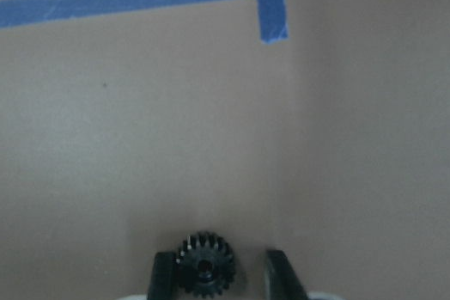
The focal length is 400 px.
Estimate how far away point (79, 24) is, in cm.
14.3
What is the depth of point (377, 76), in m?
0.146
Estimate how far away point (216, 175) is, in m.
0.150
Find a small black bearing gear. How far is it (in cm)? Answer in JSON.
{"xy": [205, 261], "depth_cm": 15.0}
